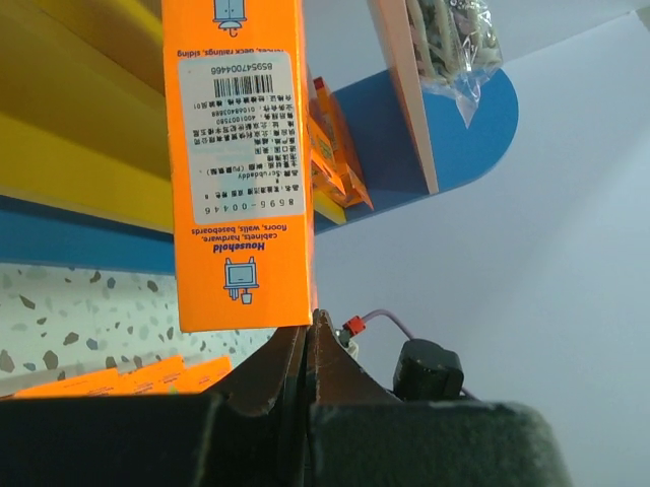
[INFO] the spot at pixel (280, 174) range from camera: 101 mm
[INFO] measured depth of the spot at pixel (555, 197): 799 mm
[INFO] deeper object, the spot at pixel (262, 156) vs the spot at pixel (586, 186): the spot at pixel (586, 186)
[INFO] range to the spot at pixel (607, 350): 743 mm
[INFO] camera-to-spot at pixel (247, 132) distance: 100 mm
[INFO] distance the spot at pixel (247, 132) to the spot at pixel (262, 156): 7 mm
